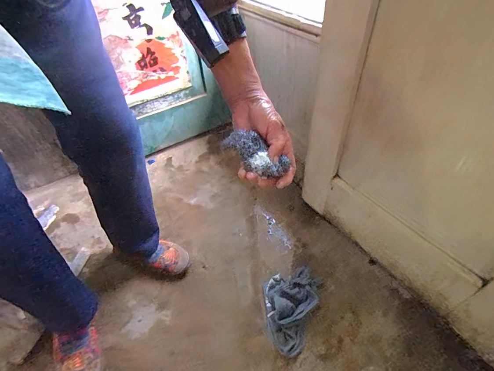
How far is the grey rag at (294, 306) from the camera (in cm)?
65.5
